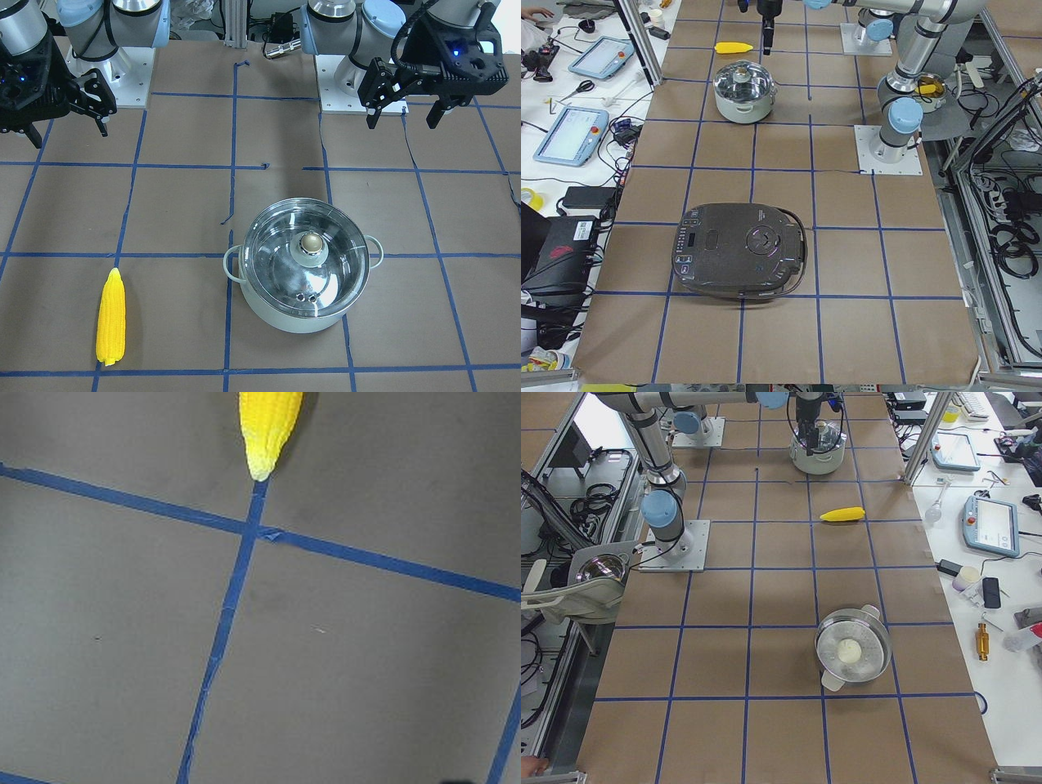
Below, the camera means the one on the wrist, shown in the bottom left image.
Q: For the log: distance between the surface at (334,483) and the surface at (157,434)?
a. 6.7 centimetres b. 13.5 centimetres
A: b
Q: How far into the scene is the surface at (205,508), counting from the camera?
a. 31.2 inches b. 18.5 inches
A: b
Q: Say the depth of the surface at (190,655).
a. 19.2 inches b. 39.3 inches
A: a
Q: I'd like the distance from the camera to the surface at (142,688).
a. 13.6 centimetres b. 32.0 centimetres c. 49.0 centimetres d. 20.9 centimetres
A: c
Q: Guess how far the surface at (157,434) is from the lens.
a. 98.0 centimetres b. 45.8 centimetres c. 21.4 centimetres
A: b
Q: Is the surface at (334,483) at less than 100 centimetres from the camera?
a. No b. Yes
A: b
